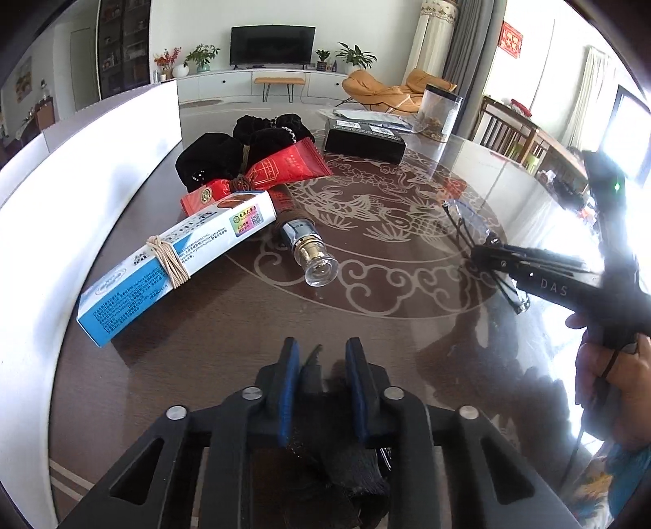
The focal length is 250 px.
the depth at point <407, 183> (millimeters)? ~269 mm.
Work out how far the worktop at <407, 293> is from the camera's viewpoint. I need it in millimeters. ~168 mm.
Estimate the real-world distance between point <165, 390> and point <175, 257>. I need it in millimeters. ~73 mm.
